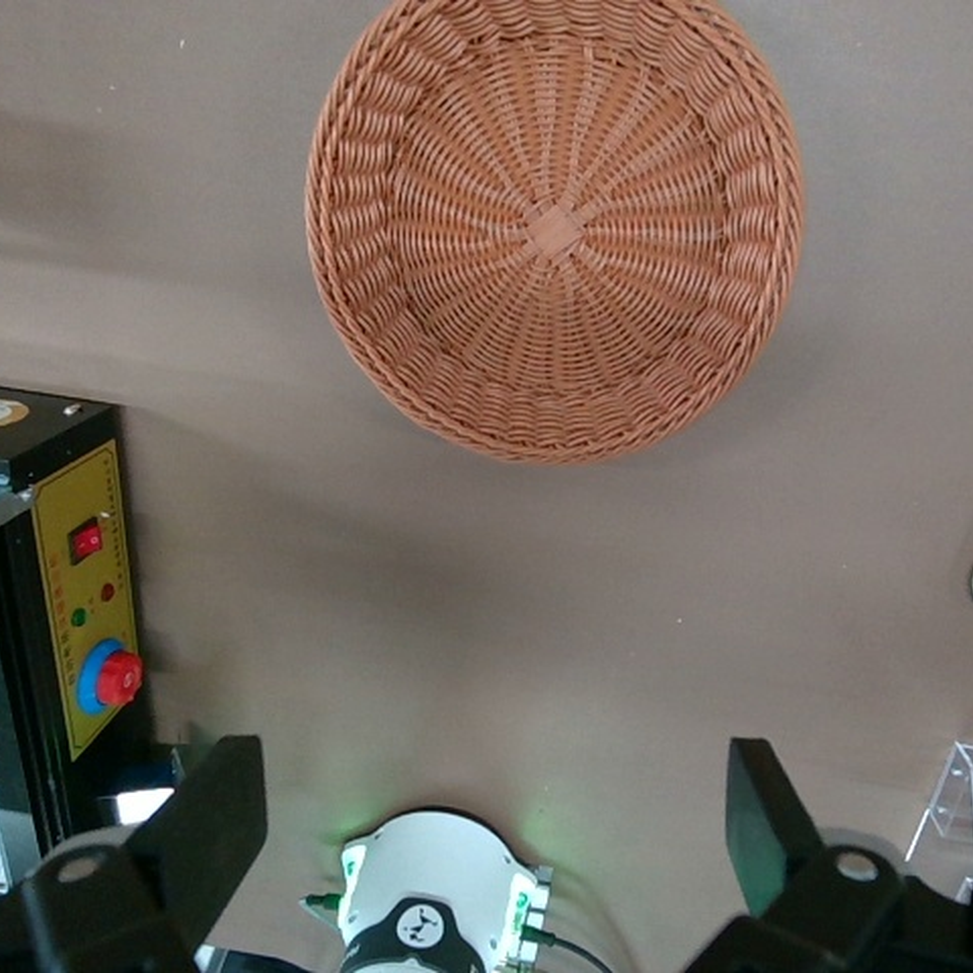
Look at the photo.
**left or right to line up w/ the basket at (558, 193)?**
right

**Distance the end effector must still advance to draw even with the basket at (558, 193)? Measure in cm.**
36.7 centimeters

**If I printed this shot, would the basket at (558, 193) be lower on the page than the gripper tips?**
no

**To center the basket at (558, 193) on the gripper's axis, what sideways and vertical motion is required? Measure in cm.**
1.3 centimeters to the right, 18.6 centimeters up

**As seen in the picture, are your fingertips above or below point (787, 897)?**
above

